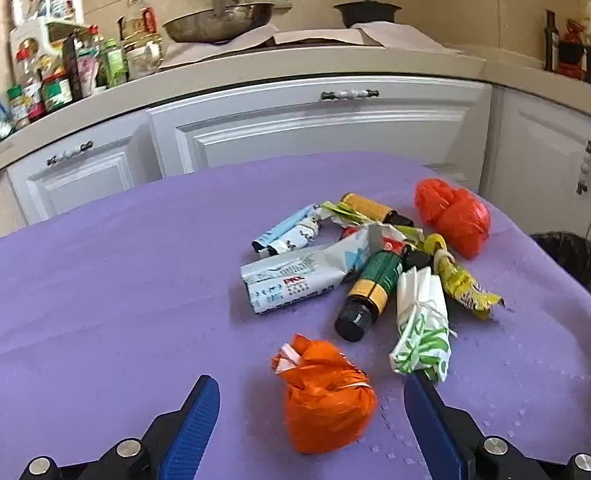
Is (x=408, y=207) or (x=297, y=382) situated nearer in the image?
(x=297, y=382)

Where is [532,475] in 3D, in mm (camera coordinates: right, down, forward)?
(59, 55, 51)

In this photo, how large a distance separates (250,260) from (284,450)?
0.163m

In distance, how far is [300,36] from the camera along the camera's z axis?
659 millimetres

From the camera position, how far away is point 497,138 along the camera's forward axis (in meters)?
0.739

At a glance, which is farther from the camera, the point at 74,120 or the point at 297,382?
the point at 74,120

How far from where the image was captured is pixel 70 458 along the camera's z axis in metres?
0.127

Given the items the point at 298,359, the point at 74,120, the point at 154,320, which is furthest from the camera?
the point at 74,120

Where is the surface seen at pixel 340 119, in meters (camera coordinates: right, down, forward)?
(0.090, -0.254, 0.663)

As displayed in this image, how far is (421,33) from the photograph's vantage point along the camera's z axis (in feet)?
2.696

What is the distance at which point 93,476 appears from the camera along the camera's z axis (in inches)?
2.28

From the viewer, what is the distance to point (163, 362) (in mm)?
187

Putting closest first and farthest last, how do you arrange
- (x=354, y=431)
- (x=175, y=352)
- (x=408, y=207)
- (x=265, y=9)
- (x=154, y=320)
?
1. (x=354, y=431)
2. (x=175, y=352)
3. (x=154, y=320)
4. (x=408, y=207)
5. (x=265, y=9)

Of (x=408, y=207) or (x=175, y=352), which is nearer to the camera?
(x=175, y=352)

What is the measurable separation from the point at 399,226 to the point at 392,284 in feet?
0.241

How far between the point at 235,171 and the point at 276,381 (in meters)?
0.342

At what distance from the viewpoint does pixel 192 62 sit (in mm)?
626

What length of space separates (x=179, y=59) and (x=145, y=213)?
0.482 metres

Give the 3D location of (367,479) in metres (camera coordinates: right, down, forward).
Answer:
(0.031, 0.104, 0.117)

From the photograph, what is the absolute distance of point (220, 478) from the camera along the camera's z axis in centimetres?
12.3

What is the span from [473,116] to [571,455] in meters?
0.798

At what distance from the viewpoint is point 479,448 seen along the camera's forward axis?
0.062 m

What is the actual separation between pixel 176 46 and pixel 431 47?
0.666 meters
